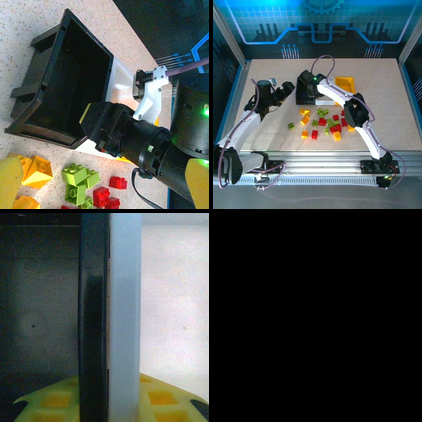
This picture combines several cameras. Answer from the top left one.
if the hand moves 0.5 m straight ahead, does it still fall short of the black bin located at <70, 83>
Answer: No.
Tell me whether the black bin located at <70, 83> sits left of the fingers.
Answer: Yes.
